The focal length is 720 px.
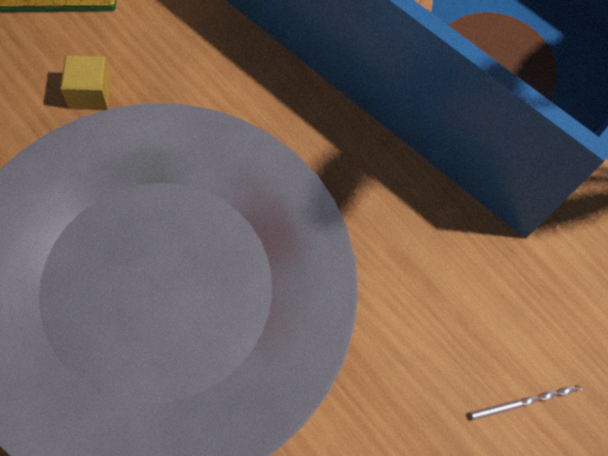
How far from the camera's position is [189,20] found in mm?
558

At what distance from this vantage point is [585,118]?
55.0 cm

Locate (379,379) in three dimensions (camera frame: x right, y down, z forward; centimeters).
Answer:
(4.9, 9.8, 46.5)

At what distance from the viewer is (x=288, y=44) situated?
54.9 cm

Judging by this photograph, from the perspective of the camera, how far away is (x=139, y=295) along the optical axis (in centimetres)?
46.9

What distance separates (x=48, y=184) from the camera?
484 millimetres

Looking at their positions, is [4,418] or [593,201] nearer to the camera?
[4,418]

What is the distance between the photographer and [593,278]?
1.653 feet

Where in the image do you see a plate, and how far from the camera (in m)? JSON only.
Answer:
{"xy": [149, 289], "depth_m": 0.470}

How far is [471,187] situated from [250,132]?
0.162 m

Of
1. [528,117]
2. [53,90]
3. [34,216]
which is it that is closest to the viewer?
[528,117]

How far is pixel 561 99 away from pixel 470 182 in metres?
0.115

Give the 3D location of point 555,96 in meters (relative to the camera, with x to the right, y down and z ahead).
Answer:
(0.194, -0.102, 0.555)

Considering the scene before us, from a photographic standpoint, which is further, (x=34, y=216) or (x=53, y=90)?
(x=53, y=90)

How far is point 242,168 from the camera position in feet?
1.643

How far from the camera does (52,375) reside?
442 mm

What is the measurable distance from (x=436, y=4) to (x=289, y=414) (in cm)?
34.6

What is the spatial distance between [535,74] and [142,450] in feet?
1.292

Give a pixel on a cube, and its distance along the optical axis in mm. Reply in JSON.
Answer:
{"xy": [86, 81], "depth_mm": 498}
